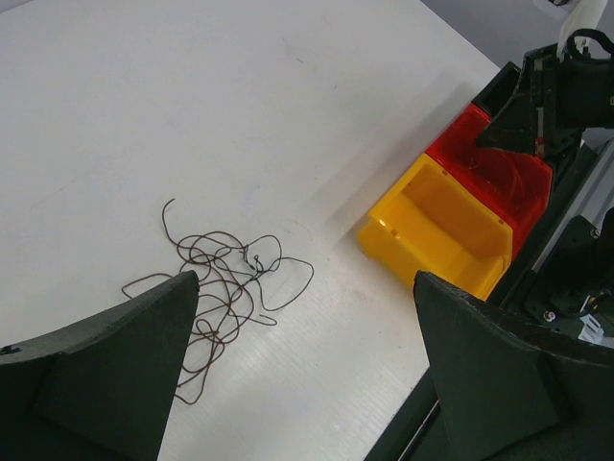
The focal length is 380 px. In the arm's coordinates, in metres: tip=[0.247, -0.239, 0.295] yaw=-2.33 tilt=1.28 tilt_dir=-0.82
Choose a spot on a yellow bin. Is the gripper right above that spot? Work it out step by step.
Yellow bin: pixel (429, 226)
Spot straight below the gripper: (250, 349)
Offset right in the picture ≈ 0.230 m
Offset up in the picture ≈ 0.166 m
Picture right, in the arm's axes = (cos(yaw), sin(yaw)) = (cos(-2.33), sin(-2.33)) = (-0.688, -0.725)
Picture up, in the arm's axes = (-sin(yaw), cos(yaw)) = (0.725, -0.688)
Move = offset right * picture right + offset up * picture up = 0.230 * (-0.688, -0.725) + 0.166 * (0.725, -0.688) = (-0.038, -0.281) m
Target = tip + move = (0.247, -0.239) + (-0.038, -0.281) = (0.209, -0.520) m
Length of the move = sqrt((-0.038)^2 + (-0.281)^2) = 0.284 m
Lined up (within 0.02 m)? 0.284 >= 0.02, so no
